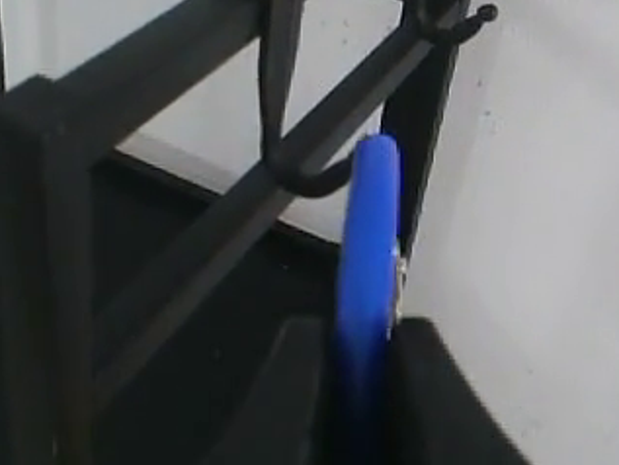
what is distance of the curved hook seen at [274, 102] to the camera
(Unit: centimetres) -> 19.8 centimetres from the camera.
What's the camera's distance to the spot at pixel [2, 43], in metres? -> Its depth is about 0.481 metres.
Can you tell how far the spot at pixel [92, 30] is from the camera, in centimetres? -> 45.6 centimetres.
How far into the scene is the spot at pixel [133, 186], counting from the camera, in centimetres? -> That's 45.8 centimetres.
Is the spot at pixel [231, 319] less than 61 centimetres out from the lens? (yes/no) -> yes
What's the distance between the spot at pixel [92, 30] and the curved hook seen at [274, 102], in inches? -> approx 11.2 inches
